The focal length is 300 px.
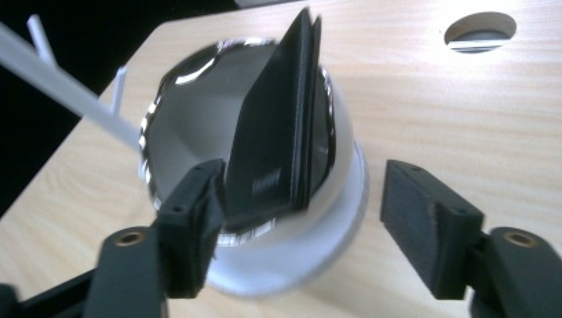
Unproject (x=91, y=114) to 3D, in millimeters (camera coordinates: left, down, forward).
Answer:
(170, -40, 264)

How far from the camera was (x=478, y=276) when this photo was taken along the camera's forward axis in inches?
2.73

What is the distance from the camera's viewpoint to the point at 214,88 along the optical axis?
0.640 feet

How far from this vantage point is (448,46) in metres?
0.272

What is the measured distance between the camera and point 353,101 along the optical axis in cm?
27.4

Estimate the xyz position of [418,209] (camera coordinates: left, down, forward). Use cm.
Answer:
(-3.8, 1.4, 8.3)

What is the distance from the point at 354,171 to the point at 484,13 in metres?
0.191

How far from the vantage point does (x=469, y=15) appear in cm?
27.2

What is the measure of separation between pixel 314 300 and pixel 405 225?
131mm

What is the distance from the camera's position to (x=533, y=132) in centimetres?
19.8

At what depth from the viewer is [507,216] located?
0.179 m

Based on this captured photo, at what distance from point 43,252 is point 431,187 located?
1.409 ft

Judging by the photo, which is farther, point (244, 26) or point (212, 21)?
point (212, 21)

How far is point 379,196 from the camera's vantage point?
217 mm

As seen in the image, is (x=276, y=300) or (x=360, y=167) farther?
(x=360, y=167)

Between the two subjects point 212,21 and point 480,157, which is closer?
point 480,157

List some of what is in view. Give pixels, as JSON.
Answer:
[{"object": "wallet", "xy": [277, 132]}]

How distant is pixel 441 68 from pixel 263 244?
0.210 meters
